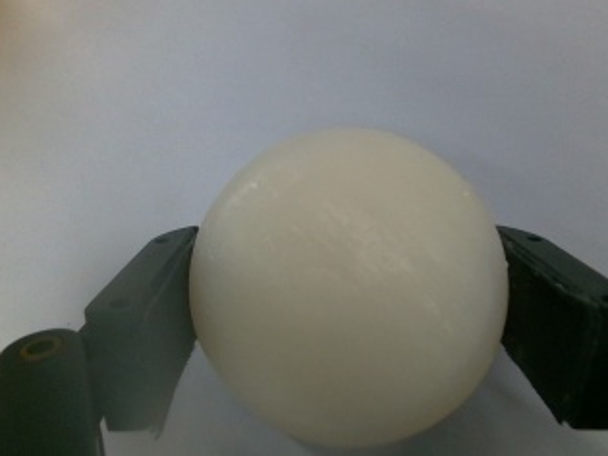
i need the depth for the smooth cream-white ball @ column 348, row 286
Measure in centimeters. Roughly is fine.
7
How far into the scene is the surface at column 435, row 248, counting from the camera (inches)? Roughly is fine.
3
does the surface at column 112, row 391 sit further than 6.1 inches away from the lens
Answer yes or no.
no
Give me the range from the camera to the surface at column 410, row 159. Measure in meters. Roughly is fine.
0.08
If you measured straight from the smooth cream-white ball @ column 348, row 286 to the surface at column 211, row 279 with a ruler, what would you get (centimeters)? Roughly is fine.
3
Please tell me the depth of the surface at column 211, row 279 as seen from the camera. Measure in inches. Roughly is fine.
3
